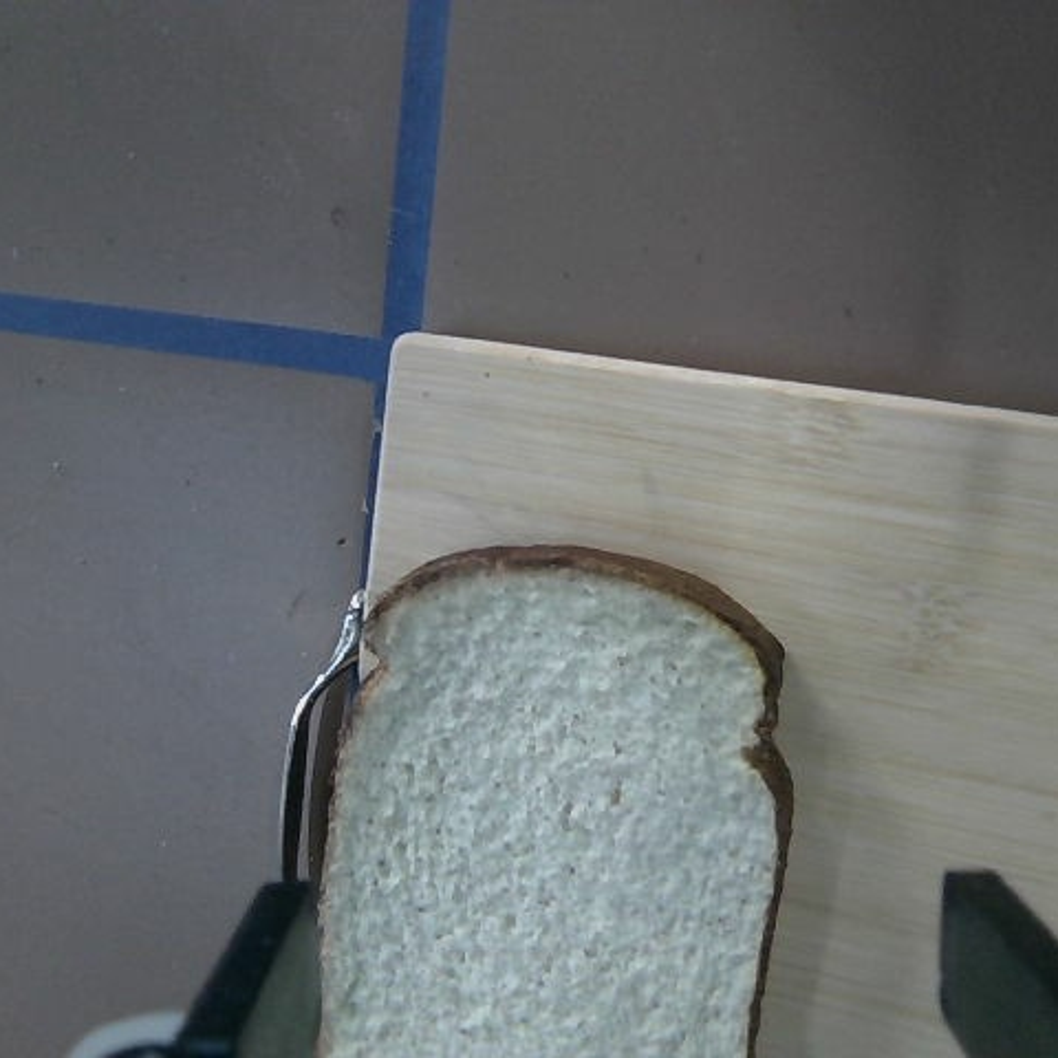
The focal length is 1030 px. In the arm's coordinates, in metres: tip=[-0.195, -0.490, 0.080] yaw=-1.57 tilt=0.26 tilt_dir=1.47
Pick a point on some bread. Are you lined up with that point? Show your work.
Bread: at (558, 827)
Going straight down, the gripper lands at: (671, 785)
Offset right in the picture ≈ -0.025 m
Offset up in the picture ≈ -0.012 m
Picture right, in the arm's axes = (cos(yaw), sin(yaw)) = (cos(-1.57), sin(-1.57)) = (0.001, -1.000)
Picture up, in the arm's axes = (-sin(yaw), cos(yaw)) = (1.000, 0.001)
Move = offset right · picture right + offset up · picture up = -0.025 · (0.001, -1.000) + (-0.012) · (1.000, 0.001) = (-0.012, 0.025) m
New position = tip + move = (-0.195, -0.490) + (-0.012, 0.025) = (-0.207, -0.465) m
Length of the move = √((-0.012)² + 0.025²) = 0.028 m
Lined up (within 0.02 m)? 0.028 ≥ 0.02, so no
